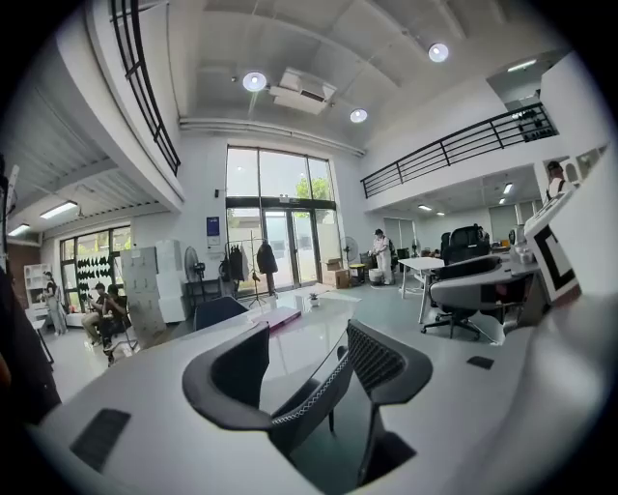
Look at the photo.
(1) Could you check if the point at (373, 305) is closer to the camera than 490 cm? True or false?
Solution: true
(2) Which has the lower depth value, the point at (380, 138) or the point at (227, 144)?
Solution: Closer: the point at (227, 144)
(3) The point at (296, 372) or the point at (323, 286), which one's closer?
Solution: The point at (296, 372) is closest.
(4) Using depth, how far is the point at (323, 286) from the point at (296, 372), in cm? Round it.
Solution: ~408 cm
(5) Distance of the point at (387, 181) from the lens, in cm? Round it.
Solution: Its depth is about 444 cm.
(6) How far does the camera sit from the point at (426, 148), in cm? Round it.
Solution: About 293 cm.
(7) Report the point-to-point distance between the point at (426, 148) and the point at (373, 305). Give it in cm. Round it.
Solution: 444 cm
